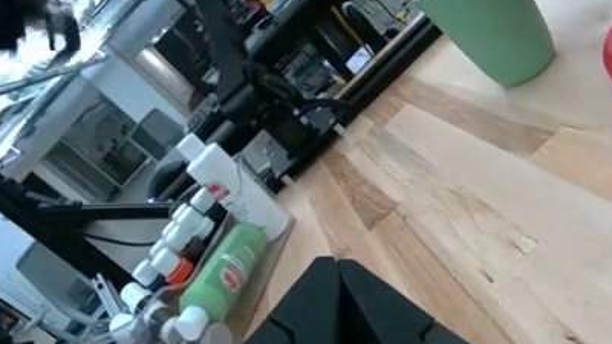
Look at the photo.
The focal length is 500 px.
For a two-finger grasp, how wide is the larger green bottle, in cm?
=> 5.1 cm
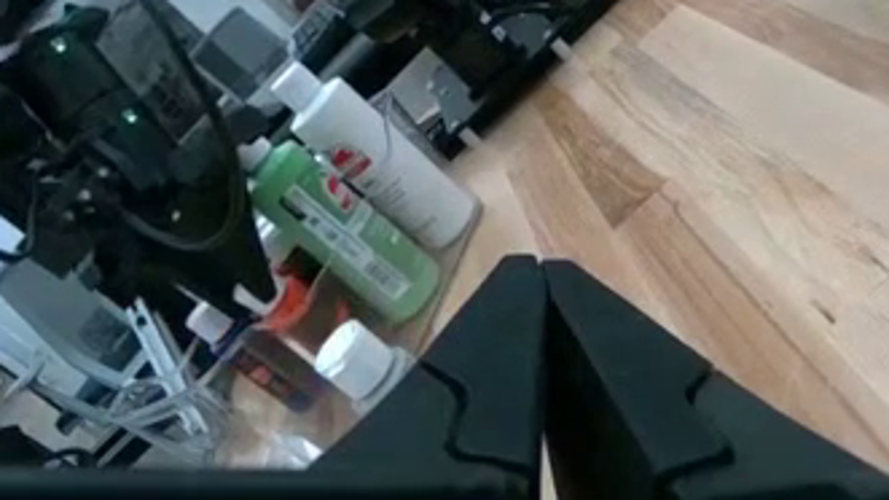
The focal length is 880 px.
For a two-finger grasp, how wide is the bottle at (347, 135), in cm?
=> 4.9 cm
